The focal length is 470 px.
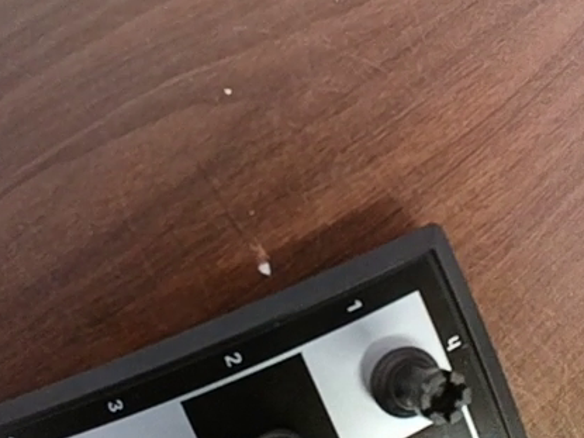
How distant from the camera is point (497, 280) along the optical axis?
0.443ft

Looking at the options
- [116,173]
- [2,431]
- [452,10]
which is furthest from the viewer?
[452,10]

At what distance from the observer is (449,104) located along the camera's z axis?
0.475 feet

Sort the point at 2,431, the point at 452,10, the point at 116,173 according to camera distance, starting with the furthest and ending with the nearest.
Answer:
the point at 452,10
the point at 116,173
the point at 2,431

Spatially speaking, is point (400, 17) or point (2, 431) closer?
point (2, 431)

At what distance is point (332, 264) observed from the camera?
0.13m

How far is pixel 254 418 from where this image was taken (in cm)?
10.6

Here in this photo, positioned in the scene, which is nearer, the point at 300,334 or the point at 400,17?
the point at 300,334

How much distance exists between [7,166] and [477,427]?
0.15 m

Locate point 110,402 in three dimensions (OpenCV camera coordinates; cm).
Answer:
(-4.4, 4.5, 10.4)

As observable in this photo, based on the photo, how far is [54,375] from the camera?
4.66 inches

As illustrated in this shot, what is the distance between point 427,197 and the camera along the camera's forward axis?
0.452ft

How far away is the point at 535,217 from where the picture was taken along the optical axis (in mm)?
140

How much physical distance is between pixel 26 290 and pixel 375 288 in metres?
0.10

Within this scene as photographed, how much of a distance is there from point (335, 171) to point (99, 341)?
83 millimetres

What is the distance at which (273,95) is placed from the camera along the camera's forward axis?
0.459 ft

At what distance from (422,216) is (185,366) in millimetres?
79

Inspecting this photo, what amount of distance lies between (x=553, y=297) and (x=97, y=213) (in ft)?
0.47

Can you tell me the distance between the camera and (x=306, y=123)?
0.14 meters

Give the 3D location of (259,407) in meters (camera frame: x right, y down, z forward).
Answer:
(-0.008, 0.045, 0.107)

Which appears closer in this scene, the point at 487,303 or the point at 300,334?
the point at 300,334

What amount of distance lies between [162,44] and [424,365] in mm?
120

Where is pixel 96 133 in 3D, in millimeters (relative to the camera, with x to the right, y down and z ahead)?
(-59, -26, 133)
